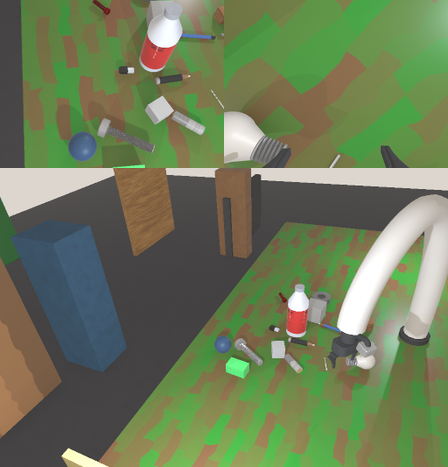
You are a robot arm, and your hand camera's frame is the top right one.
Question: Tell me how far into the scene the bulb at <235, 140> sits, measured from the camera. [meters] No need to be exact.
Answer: Roughly 0.15 m.

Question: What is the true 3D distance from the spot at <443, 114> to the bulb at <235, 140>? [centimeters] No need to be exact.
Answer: 22 cm or so.

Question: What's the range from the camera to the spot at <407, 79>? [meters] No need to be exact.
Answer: Roughly 0.17 m.

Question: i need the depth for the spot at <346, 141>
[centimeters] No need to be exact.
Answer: Maybe 19 cm.

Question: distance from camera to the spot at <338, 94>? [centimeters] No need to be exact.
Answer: About 18 cm from the camera.

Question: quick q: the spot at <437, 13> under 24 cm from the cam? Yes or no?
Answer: yes

